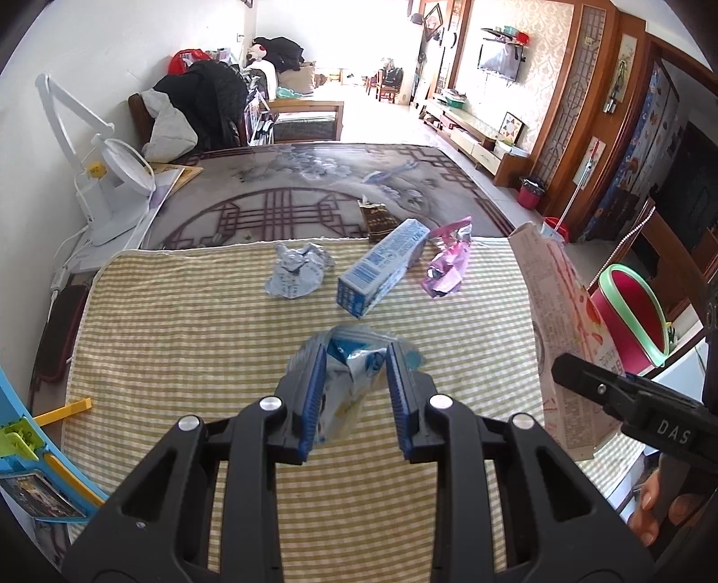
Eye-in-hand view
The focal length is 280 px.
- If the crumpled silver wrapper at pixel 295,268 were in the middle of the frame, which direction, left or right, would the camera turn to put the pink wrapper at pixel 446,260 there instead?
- right
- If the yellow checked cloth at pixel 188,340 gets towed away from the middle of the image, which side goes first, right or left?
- left
